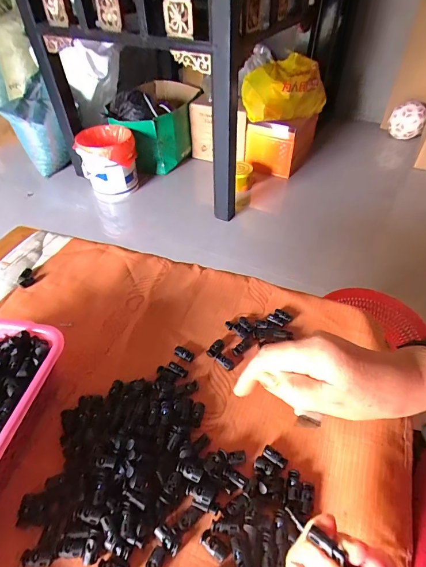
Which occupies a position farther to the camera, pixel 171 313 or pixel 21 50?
pixel 21 50

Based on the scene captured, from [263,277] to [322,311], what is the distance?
1.902 metres

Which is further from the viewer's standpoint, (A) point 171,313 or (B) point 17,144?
(B) point 17,144

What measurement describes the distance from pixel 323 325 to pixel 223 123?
0.991 metres

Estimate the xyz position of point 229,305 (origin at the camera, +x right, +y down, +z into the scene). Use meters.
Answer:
(0.026, 0.033, 0.501)

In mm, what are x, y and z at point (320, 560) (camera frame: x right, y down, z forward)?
(74, 189, 220)

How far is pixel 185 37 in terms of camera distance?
102.2 cm

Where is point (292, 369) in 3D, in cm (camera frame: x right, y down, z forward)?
(6.3, 6.9, 26.0)

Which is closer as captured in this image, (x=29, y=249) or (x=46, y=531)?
(x=46, y=531)

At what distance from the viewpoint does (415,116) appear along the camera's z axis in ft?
7.006

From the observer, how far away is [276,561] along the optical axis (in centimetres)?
28.4

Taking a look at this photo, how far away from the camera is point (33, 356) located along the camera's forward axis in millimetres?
364

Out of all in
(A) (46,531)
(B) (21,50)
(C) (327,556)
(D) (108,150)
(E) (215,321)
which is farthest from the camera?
(B) (21,50)

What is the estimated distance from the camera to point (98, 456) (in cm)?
34.0

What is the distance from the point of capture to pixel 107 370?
17.07 inches

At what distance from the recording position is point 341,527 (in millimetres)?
294

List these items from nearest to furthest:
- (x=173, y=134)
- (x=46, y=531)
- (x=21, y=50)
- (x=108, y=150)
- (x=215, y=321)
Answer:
(x=46, y=531) → (x=215, y=321) → (x=108, y=150) → (x=173, y=134) → (x=21, y=50)

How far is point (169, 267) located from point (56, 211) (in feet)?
4.976

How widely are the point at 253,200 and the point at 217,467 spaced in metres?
1.725

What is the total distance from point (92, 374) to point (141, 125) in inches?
56.51

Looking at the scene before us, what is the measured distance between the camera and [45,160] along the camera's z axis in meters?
1.738

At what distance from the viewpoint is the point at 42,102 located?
1.629m

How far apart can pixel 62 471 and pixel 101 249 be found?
0.375 meters
